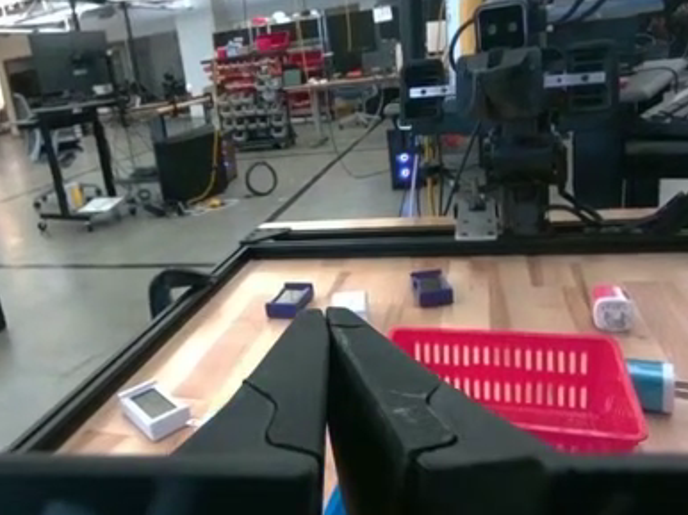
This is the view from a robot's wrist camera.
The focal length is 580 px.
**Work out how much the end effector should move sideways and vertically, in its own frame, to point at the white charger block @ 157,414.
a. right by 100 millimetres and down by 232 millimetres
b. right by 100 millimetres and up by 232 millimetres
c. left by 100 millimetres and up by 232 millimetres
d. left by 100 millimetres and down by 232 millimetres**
d

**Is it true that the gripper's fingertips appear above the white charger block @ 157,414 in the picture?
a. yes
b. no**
a

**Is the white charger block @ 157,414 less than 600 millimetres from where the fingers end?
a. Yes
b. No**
a

